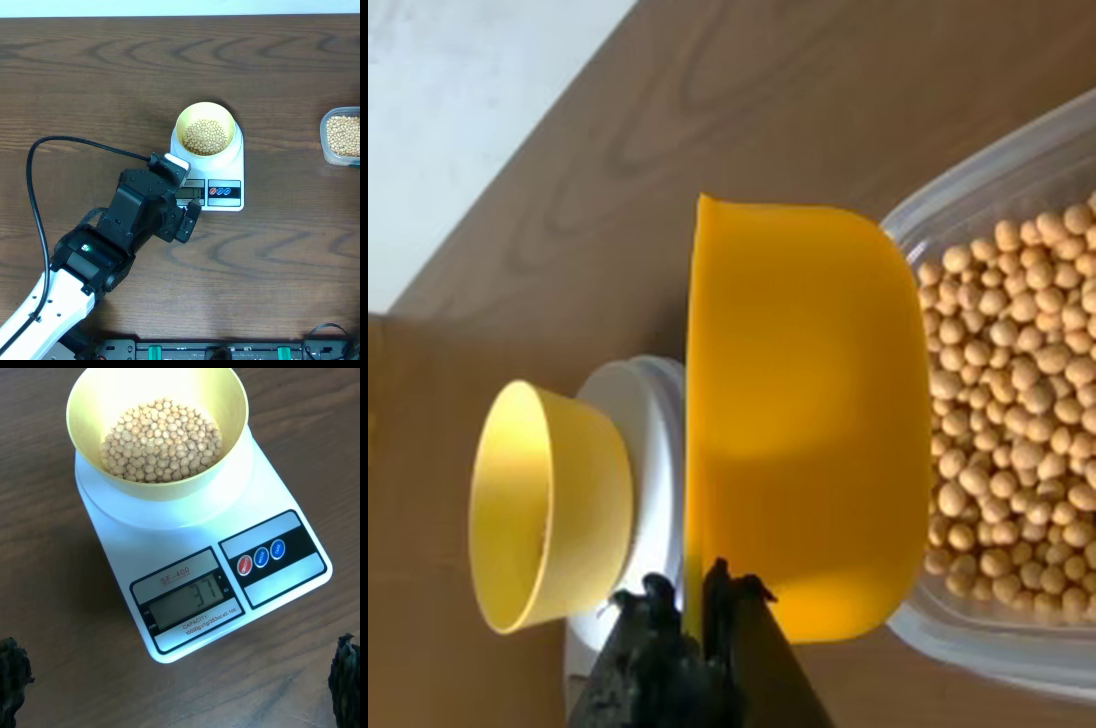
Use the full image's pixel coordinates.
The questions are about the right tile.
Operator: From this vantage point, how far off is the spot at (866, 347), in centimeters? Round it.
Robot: 12 cm.
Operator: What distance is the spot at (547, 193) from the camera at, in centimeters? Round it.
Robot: 69 cm.
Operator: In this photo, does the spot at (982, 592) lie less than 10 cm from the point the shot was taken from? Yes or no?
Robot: No.
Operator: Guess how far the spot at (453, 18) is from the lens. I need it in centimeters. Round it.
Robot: 60 cm.
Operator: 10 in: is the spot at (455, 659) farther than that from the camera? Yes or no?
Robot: Yes.
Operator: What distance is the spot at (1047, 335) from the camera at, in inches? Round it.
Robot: 9 in.
